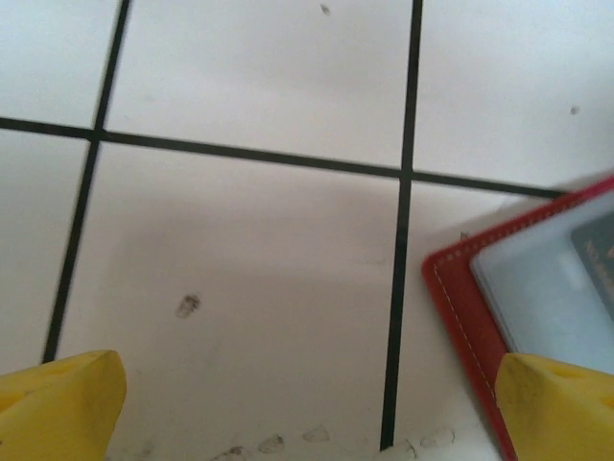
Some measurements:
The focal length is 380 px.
Query: How far are the spot at [281, 278] and the spot at [83, 404] from each other?
Options: 0.058 metres | 0.099 metres
Result: 0.058 metres
Query: Is the spot at [83, 404] farther from the camera than the spot at [41, 212]?
Options: Yes | No
Result: No
Query: camera to the spot at [310, 358] distance pls
Options: 0.113 metres | 0.066 metres
Result: 0.113 metres
